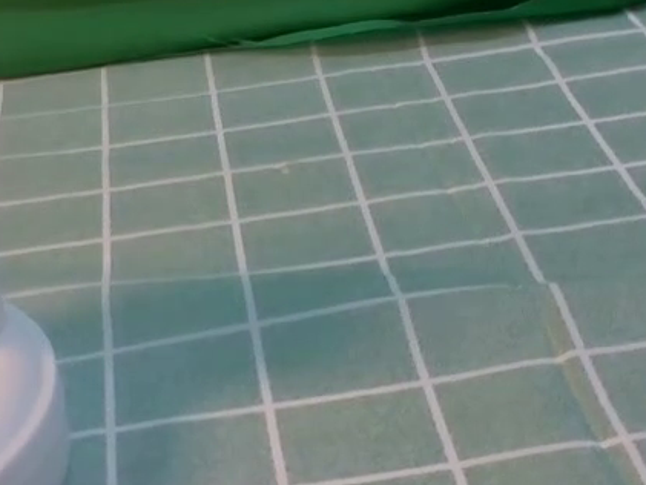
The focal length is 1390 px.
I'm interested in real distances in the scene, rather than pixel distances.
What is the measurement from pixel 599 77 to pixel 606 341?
0.19 meters

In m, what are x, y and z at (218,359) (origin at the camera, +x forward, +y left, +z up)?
(0.441, 0.033, -0.037)

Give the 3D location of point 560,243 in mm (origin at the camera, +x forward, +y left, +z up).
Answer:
(484, -82, 0)

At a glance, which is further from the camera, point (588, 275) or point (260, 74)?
point (260, 74)

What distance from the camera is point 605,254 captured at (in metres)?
0.48

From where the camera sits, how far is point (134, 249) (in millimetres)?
504

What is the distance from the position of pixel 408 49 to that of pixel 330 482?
0.30 metres

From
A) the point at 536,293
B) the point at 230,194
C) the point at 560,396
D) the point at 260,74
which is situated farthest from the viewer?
the point at 260,74

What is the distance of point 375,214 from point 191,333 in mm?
94

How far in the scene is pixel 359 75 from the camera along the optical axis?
619 mm

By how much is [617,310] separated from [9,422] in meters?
0.19

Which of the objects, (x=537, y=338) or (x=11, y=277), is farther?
(x=11, y=277)

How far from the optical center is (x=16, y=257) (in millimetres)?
506

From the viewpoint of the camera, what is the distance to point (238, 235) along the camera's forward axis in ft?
1.66

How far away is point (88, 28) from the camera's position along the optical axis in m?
0.65

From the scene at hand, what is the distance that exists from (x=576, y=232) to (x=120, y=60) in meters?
0.26

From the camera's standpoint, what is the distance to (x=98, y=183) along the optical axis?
552 millimetres

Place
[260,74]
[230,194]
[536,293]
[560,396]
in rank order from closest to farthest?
1. [560,396]
2. [536,293]
3. [230,194]
4. [260,74]

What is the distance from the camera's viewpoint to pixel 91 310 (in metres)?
0.47

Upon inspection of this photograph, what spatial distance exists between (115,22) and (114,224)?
161 mm

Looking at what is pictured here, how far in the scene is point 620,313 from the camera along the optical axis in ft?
1.46

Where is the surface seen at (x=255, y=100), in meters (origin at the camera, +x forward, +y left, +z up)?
(0.605, 0.029, 0.061)

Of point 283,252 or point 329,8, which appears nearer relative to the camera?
point 283,252
